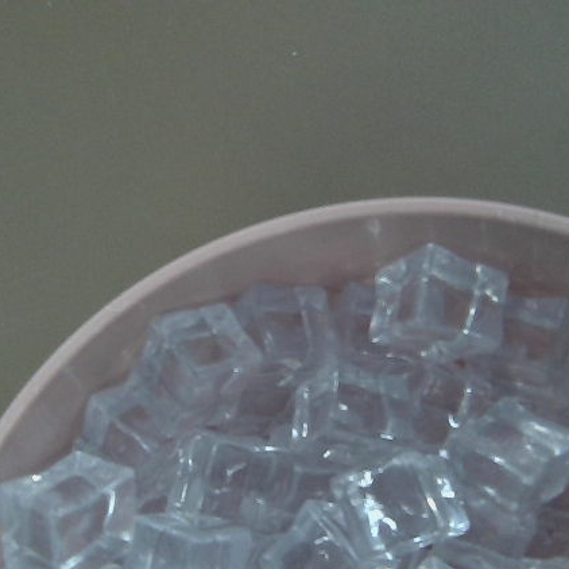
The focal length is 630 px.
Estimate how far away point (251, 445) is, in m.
0.156
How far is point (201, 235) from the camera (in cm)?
23.2
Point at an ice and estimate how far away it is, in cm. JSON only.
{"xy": [66, 518], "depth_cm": 13.7}
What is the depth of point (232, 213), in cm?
23.1
